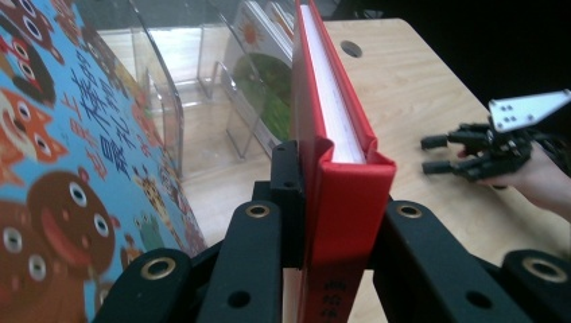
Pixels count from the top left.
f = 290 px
| the spot at pixel <143, 23> to the spot at pixel <121, 50> dist (millimeters) | 107 |
| the spot at pixel <201, 211>/the spot at pixel <563, 167> farther from lens | spot at pixel <563, 167> |
| spatial distance the spot at pixel <563, 167> to the spot at pixel <201, 211> (millimeters) | 496 |
| the spot at pixel <23, 20> camera distance (millimeters) | 146 |
